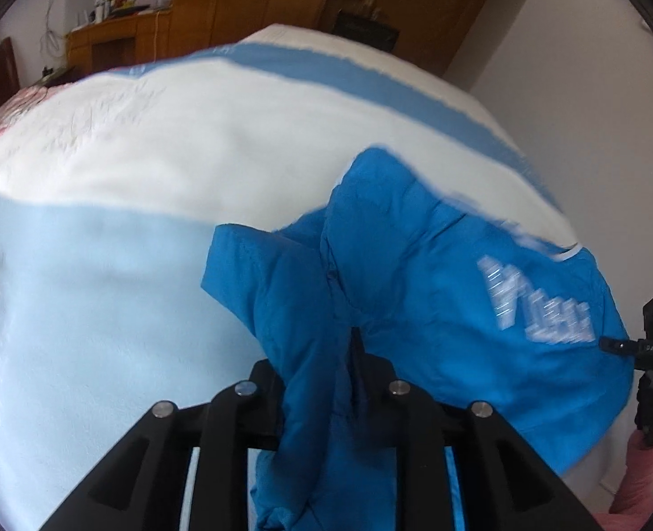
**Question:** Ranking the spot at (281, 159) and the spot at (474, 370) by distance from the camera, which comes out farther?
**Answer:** The spot at (281, 159).

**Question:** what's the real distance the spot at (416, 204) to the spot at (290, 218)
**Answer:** Approx. 98 mm.

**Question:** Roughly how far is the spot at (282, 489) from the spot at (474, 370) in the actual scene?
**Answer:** Approx. 137 mm.

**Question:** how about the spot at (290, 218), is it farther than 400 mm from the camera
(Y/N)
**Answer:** N.

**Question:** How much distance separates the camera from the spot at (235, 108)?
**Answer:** Approx. 281 mm.

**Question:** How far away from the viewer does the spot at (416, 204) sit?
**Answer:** Approx. 185 mm.

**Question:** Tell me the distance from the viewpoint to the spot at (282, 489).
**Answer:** Approx. 62 mm.

